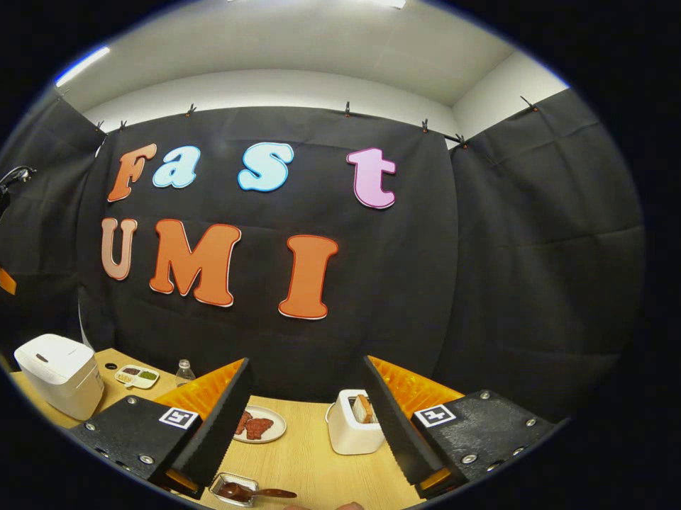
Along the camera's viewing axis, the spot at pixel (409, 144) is 847 mm out.
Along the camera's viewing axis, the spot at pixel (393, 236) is 765 mm out.
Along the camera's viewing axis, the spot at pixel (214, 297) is 657 mm out.
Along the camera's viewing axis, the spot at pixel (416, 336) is 730 mm out.
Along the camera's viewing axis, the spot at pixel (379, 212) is 770 mm out.
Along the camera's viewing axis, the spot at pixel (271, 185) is 723 mm out.
